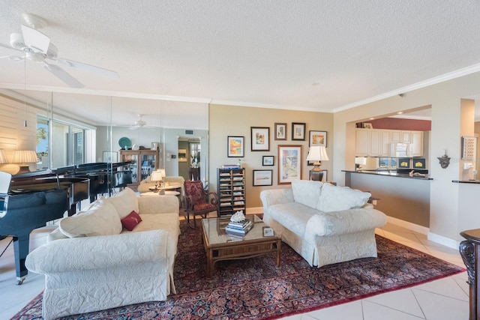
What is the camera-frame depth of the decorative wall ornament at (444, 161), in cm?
299.0
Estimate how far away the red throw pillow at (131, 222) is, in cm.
242.3
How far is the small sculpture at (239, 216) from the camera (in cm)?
259.9
